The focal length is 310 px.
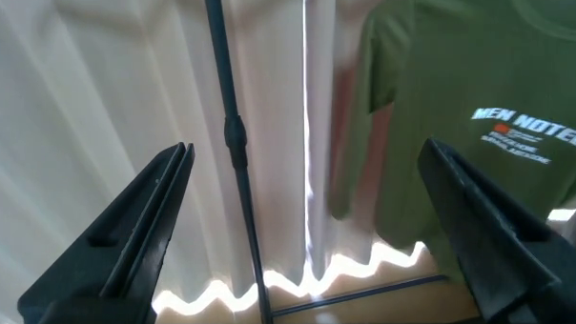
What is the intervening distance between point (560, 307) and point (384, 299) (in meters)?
1.093

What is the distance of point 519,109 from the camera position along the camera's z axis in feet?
1.451

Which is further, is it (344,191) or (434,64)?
(344,191)

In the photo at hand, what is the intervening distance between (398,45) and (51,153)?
704mm

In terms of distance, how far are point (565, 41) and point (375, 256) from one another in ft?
2.840

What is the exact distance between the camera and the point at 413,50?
52.1 cm

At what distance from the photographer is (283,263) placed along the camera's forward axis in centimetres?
104.6

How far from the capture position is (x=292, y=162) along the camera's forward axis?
75.5 centimetres

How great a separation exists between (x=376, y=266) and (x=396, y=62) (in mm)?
821

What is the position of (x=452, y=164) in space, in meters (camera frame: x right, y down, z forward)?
(0.071, 0.001, 0.136)

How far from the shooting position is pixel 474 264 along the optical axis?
0.115 metres

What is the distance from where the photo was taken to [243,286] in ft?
3.529

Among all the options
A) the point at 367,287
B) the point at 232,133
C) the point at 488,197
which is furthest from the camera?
the point at 367,287

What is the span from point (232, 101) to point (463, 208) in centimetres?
37.2

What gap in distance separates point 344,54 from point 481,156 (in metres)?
0.301

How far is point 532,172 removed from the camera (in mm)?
474

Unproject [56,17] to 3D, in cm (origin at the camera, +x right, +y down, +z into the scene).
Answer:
(-34.5, -21.6, 46.1)

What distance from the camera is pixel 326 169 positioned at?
2.524 ft

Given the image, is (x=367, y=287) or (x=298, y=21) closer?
(x=298, y=21)

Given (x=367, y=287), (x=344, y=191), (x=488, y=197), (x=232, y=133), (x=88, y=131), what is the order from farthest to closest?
(x=367, y=287) > (x=344, y=191) > (x=88, y=131) > (x=232, y=133) > (x=488, y=197)

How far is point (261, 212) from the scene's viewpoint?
89.4 centimetres

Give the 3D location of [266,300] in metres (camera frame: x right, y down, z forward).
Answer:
(-0.055, 0.361, 0.807)

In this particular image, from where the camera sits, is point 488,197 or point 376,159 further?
point 376,159
